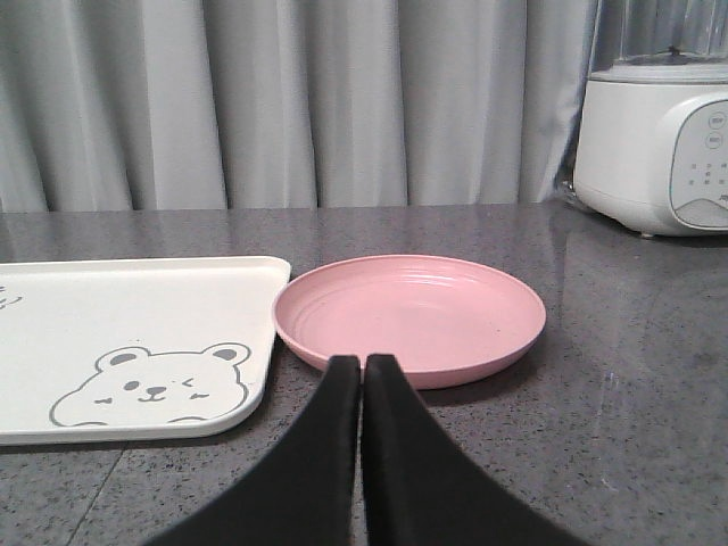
Out of the surface at [311, 85] and the white appliance near [666, 149], the one further from the camera is the surface at [311, 85].
In this image, the depth of the surface at [278, 81] is roughly 0.753 m.
The actual distance between the white appliance near [666, 149] and the surface at [625, 39] is close to 0.213 m.
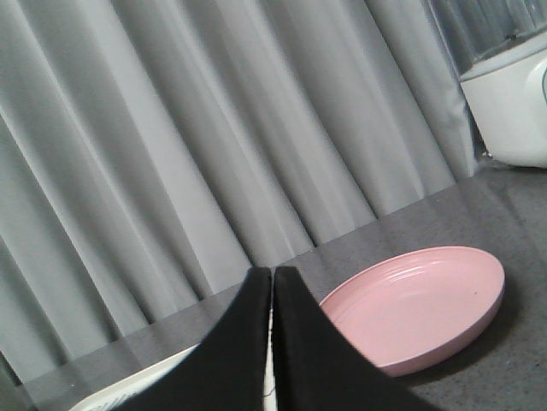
Out of the white appliance near [513, 103] and the pink plate near [414, 303], the one further from the camera is the white appliance.
In this image, the depth of the surface at [171, 189] is roughly 0.822 m.
The actual distance between the pink plate near [414, 303] and the white appliance near [513, 103] is close to 0.333 m.
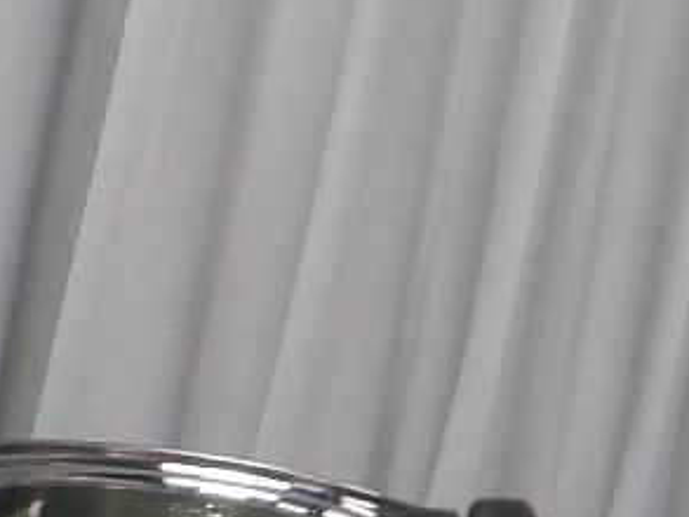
In this image, the depth of the surface at [92, 400] is roughly 0.795 m.
The actual distance between the surface at [198, 125] and the surface at [92, 400] is close to 0.198 m.
